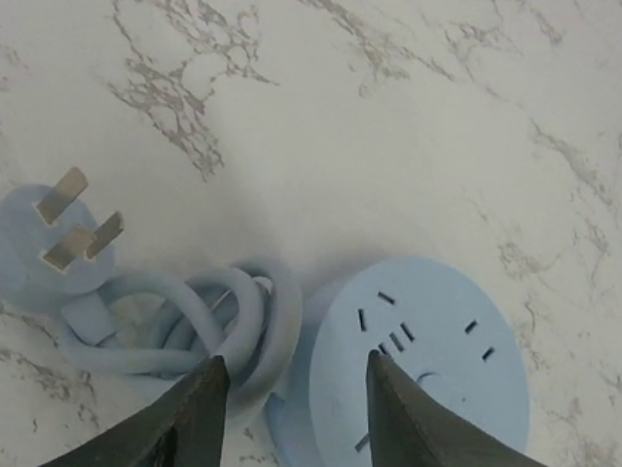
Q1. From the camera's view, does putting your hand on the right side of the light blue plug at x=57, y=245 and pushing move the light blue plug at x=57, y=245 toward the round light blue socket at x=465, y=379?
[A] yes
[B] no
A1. B

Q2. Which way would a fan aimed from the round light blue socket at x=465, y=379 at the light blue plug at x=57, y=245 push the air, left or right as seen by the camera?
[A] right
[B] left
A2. B

